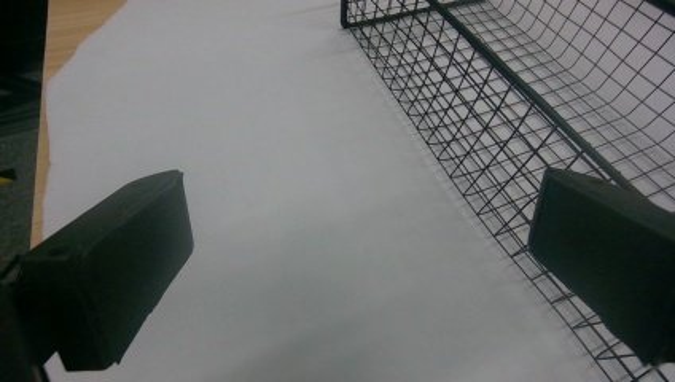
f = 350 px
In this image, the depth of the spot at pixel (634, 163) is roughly 21.6 centimetres.
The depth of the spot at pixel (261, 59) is 26.3 centimetres.
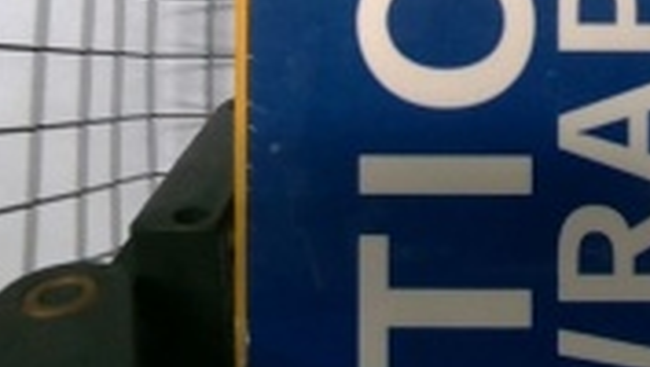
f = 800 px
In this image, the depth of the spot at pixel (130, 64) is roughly 19.2 centimetres.
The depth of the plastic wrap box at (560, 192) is 5.5 centimetres.
